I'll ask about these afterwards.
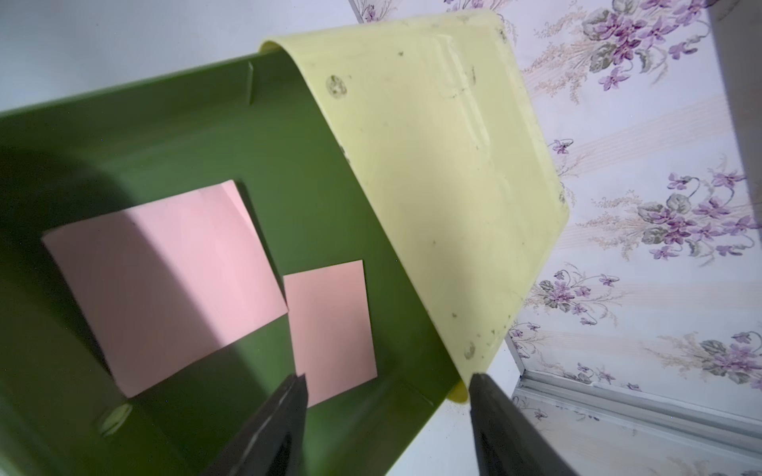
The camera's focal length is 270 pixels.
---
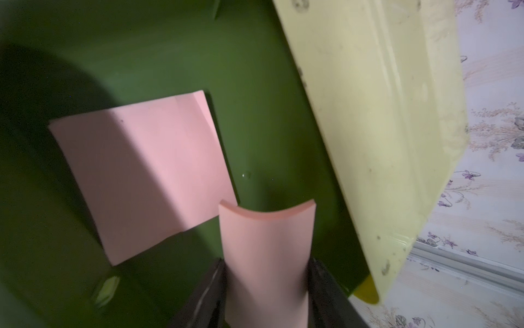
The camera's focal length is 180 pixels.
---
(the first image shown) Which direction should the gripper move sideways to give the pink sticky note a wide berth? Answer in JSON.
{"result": "right"}
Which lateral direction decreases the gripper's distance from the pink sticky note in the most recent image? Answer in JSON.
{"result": "left"}
